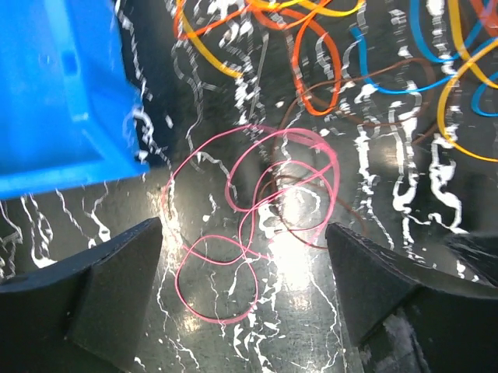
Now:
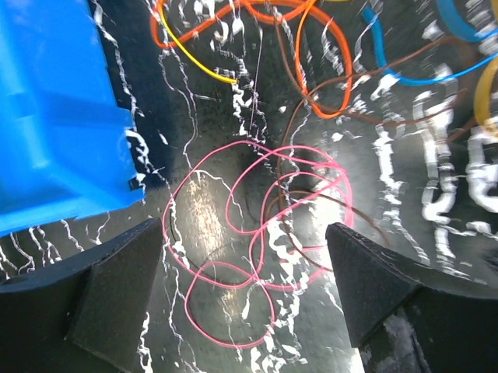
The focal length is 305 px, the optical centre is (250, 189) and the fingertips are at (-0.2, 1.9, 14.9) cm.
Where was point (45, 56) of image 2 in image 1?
[84, 27]
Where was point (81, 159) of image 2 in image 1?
[105, 124]
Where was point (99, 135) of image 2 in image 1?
[116, 108]
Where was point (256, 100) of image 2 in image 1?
[258, 93]
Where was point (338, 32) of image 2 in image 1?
[331, 44]
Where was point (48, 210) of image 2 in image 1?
[67, 173]
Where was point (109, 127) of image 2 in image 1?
[122, 102]
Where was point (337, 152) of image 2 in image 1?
[323, 146]
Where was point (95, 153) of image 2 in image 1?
[113, 122]
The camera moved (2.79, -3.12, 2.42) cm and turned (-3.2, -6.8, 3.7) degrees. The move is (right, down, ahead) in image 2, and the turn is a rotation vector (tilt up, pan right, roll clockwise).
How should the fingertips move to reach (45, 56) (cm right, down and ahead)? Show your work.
In image 1: (84, 27)
Lens distortion: small
Corrected for the turn = (84, 27) rotated by (3.2, 6.8, -3.7) degrees = (114, 24)
Parallax in x = 114 − 45 = 69 px
Pixels from centre = 114 − 250 = -136 px
Depth = (focal length × move right − pixels from centre × move ahead) ÷ parallax = (305 × 2.79 − (-136) × 2.42) ÷ 69 = (850.95 − (-329.12)) ÷ 69 = 1180.07 ÷ 69 = 17.1 cm
Right of the camera ≈ -11.7 cm
Down from the camera ≈ -7.6 cm
From the fingertips = (right, down, depth) − fingertips = (-11.7, -7.6, 17.1) − (-0.2, 1.9, 14.9) = (-11.5, -9.5, 2.2) cm
Would the fingertips close on that exact spot? no
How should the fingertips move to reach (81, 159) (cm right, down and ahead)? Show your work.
In image 1: (105, 124)
Lens distortion: small
Corrected for the turn = (105, 124) rotated by (3.2, 6.8, -3.7) degrees = (142, 118)
Parallax in x = 142 − 81 = 61 px
Pixels from centre = 142 − 250 = -108 px
Depth = (focal length × move right − pixels from centre × move ahead) ÷ parallax = (305 × 2.79 − (-108) × 2.42) ÷ 61 = (850.95 − (-261.36)) ÷ 61 = 1112.31 ÷ 61 = 18.2 cm
Right of the camera = (x − centre x) × depth ÷ focal length = (81 − 250) × 18.2 ÷ 305 = -10.1 cm
Down from the camera = (y − centre y) × depth ÷ focal length = (159 − 189) × 18.2 ÷ 305 = -1.8 cm
From the fingertips = (right, down, depth) − fingertips = (-10.1, -1.8, 18.2) − (-0.2, 1.9, 14.9) = (-9.9, -3.7, 3.3) cm
Would the fingertips close on that exact spot? no
